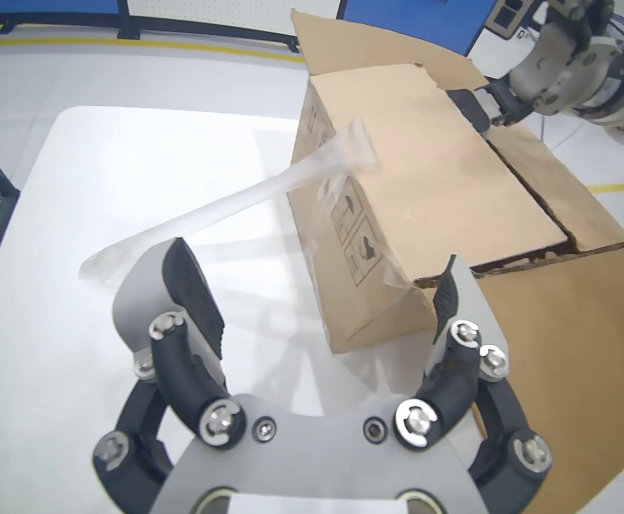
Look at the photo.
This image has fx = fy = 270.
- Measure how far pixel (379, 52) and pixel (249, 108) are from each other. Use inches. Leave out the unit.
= 58.9
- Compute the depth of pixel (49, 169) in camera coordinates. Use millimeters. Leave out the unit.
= 312
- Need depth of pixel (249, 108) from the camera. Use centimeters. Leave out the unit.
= 155.9
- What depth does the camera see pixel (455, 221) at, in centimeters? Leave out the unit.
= 17.6
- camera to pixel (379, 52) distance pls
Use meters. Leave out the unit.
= 0.299
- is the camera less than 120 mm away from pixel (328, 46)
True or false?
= False.
